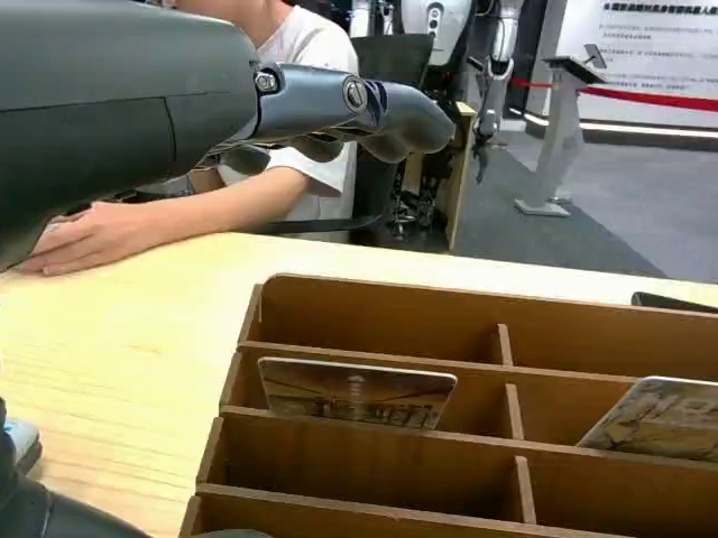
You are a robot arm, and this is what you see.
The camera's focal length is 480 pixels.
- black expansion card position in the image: can't see any black expansion card
- card (x, y): (358,392)
